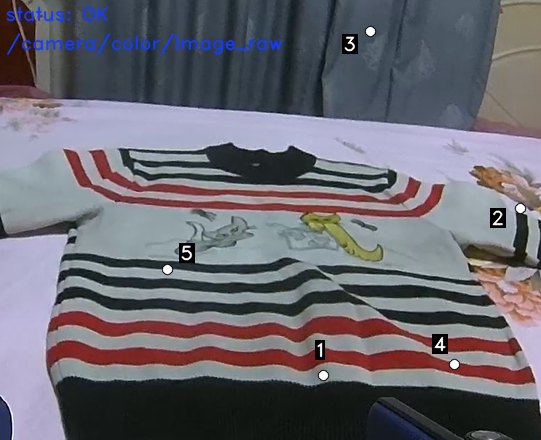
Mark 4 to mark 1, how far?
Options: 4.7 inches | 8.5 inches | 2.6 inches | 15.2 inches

4.7 inches

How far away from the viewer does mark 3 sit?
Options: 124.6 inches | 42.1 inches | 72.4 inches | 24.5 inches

72.4 inches

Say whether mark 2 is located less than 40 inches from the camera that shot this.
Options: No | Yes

Yes

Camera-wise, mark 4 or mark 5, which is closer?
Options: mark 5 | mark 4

mark 4

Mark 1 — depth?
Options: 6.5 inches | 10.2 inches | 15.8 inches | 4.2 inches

15.8 inches

